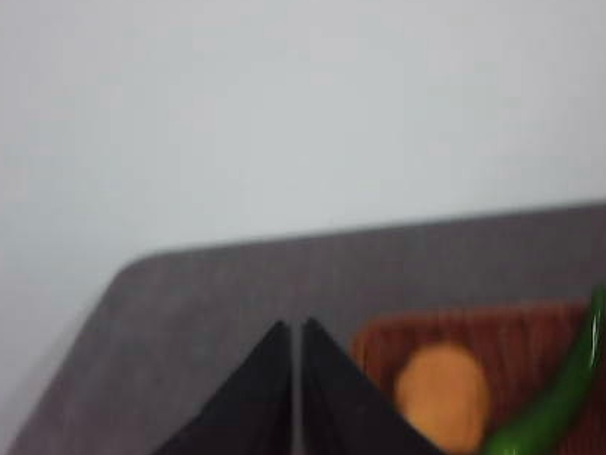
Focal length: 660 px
The distance separating the orange-yellow fruit at pixel <443, 394> and the green pepper at pixel <550, 416> is roughly 7.0 cm.
The distance separating the point at <435, 31> and the point at <310, 426> is roughly 65.5 cm.
The distance separating the point at <471, 373> and the point at <79, 386> is roughly 35.6 cm.
The distance separating the point at <153, 40> and the point at <480, 198> is roughly 41.2 cm.
In this photo, of the point at <471, 373> and the point at <79, 386>, the one closer to the camera is the point at <471, 373>.
Between the point at <435, 31> and the orange-yellow fruit at pixel <443, 394>, the lens is nearest to the orange-yellow fruit at pixel <443, 394>.
The camera sees the green pepper at pixel <550, 416> at a depth of 43.6 cm.
